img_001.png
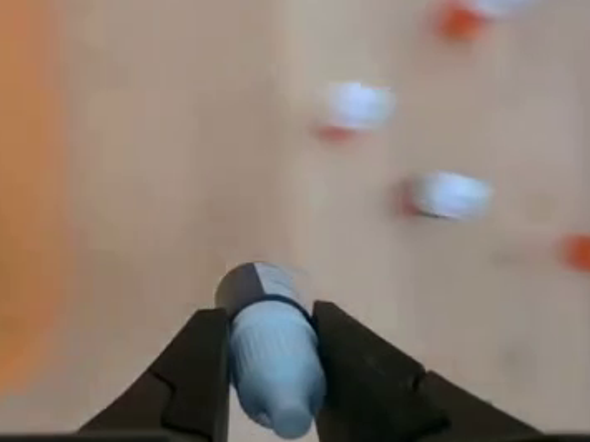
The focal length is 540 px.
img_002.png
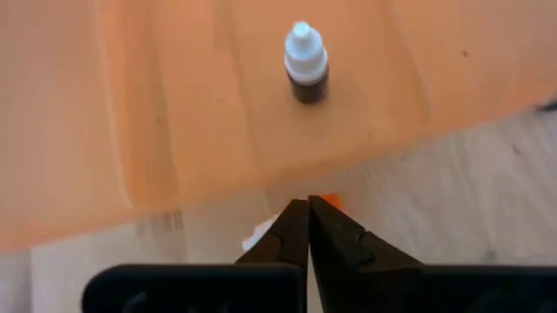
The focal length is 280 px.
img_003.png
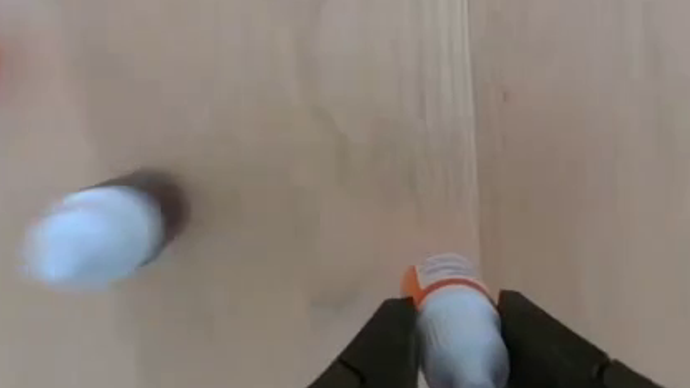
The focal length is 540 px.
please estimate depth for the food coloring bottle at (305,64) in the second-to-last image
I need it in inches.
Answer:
Roughly 4.3 in.
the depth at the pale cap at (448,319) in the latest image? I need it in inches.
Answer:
Roughly 3.5 in.
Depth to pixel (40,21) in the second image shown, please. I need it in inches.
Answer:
Roughly 7.7 in.
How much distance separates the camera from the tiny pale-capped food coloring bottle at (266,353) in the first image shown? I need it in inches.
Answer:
Roughly 3.3 in.
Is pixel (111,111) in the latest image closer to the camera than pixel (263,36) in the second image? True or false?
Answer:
True.
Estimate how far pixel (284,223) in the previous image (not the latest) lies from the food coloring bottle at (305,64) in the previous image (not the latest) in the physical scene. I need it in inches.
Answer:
Roughly 2.5 in.
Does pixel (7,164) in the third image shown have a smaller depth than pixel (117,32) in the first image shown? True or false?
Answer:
True.
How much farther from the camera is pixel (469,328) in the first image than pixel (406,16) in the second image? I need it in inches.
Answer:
4.3 in.
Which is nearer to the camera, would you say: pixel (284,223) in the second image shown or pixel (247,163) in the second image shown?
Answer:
Pixel (284,223) in the second image shown.
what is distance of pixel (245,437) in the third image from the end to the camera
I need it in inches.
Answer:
Roughly 9.2 in.
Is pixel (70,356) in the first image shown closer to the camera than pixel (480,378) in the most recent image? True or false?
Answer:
False.
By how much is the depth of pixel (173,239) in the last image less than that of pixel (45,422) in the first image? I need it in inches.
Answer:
3.3 in.
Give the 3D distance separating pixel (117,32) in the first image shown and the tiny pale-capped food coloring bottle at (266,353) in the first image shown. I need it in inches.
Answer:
Roughly 7.5 in.
